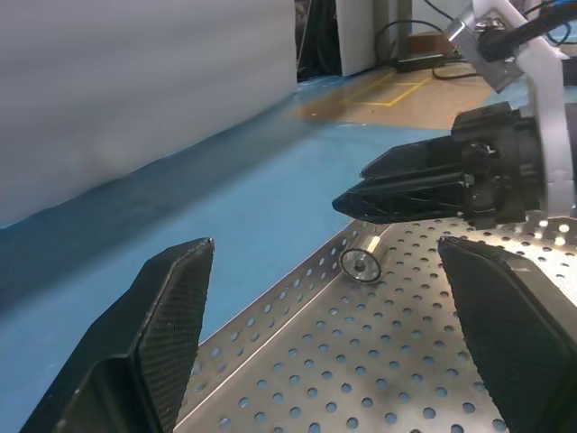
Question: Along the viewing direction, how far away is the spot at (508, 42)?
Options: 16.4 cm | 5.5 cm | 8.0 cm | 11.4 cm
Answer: 16.4 cm

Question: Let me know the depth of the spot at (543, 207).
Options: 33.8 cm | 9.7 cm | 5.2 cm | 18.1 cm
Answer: 18.1 cm

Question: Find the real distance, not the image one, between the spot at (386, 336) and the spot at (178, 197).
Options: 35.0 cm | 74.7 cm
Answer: 35.0 cm

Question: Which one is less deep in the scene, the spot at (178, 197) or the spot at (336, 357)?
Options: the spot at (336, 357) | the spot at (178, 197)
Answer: the spot at (336, 357)

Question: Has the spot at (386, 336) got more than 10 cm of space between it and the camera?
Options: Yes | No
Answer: Yes

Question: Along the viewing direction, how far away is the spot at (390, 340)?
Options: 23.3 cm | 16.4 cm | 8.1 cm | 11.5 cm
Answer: 23.3 cm

